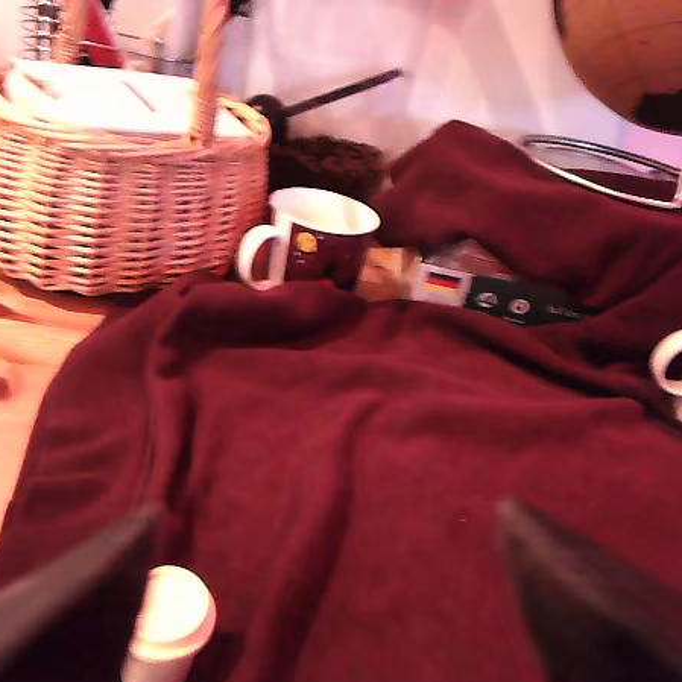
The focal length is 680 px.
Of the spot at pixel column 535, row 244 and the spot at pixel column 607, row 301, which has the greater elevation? The spot at pixel column 535, row 244
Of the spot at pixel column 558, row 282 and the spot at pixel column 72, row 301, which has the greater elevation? The spot at pixel column 558, row 282
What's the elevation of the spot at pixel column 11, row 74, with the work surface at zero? 4.9 inches
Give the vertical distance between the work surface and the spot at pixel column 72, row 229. 2.3 inches
